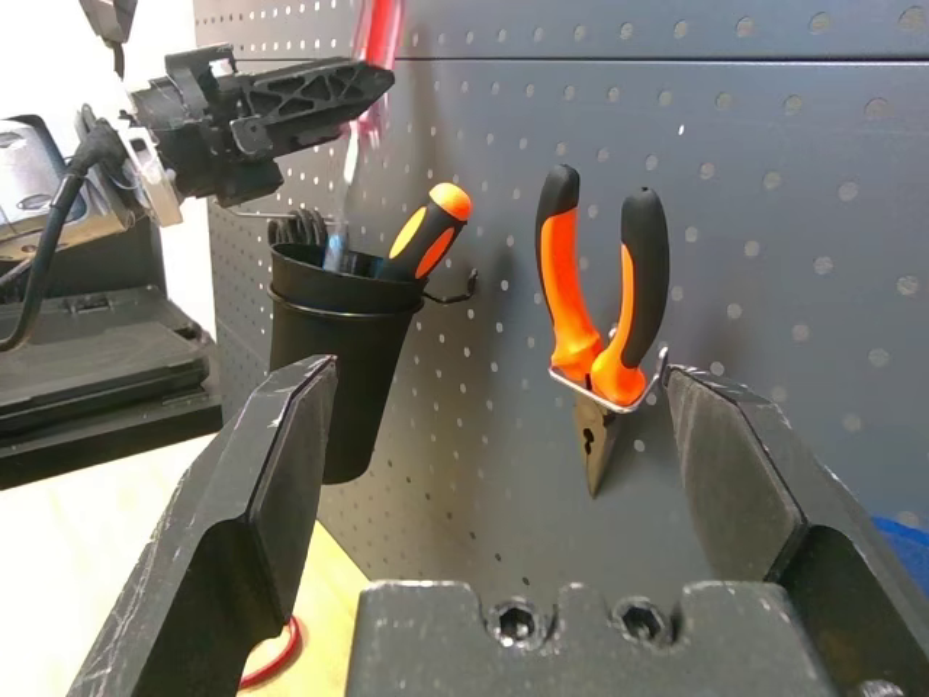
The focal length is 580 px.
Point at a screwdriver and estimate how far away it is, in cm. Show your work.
Location: (430, 231)
Endpoints: (398, 279), (459, 187)
Span in pixels = √((459 - 398)² + (279 - 187)²) = 110 px
Actual span ≈ 5.4 cm
Depth = focal length × actual span / span in pixels = 580 × 5.4 / 110 = 28.5 cm
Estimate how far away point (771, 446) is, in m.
0.094
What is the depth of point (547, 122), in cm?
27.7
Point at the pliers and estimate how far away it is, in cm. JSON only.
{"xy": [611, 373], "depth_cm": 22.8}
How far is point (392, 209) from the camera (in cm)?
38.4
